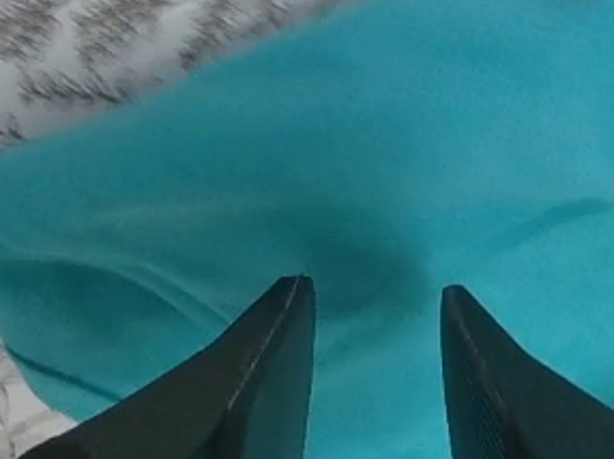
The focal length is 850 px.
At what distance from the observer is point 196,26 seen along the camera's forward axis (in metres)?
0.142

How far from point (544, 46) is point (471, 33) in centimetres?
1.3

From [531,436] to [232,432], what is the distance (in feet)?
0.094

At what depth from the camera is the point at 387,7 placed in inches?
5.38

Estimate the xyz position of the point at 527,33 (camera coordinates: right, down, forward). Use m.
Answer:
(0.037, -0.033, 0.138)

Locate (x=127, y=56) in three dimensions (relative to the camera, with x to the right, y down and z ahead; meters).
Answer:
(-0.030, -0.029, 0.143)

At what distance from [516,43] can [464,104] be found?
0.013 meters

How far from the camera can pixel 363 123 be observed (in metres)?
0.141

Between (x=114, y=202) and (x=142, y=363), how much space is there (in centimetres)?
3.7

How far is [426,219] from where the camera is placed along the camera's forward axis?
153 millimetres

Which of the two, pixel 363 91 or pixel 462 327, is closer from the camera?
pixel 462 327

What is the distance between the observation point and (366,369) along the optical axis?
0.576ft

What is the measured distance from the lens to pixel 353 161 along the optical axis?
0.144m

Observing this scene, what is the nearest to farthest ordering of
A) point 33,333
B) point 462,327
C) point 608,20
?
point 462,327 < point 608,20 < point 33,333

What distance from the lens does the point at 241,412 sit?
0.288 feet

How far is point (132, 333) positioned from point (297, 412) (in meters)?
0.045

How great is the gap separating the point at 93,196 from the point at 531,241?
8.3 centimetres

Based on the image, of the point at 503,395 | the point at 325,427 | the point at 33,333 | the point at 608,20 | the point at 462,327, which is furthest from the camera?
the point at 325,427

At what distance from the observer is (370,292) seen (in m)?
0.164

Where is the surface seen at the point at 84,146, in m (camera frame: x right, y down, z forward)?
(-0.036, -0.014, 0.142)

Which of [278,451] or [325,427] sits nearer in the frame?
[278,451]

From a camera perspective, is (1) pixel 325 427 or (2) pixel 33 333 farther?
(1) pixel 325 427

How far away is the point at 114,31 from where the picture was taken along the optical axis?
141 mm
